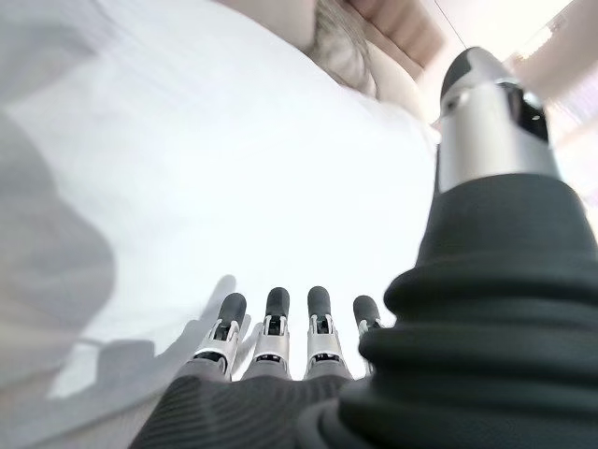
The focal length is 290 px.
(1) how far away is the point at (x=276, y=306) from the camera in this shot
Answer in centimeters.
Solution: about 12.4 cm
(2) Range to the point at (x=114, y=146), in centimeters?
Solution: about 28.1 cm
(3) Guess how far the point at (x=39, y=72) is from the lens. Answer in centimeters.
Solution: about 27.6 cm
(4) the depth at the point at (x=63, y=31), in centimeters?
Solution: about 28.8 cm
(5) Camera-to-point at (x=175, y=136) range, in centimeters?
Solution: about 31.0 cm
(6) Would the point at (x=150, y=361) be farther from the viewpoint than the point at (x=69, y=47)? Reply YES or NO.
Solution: NO
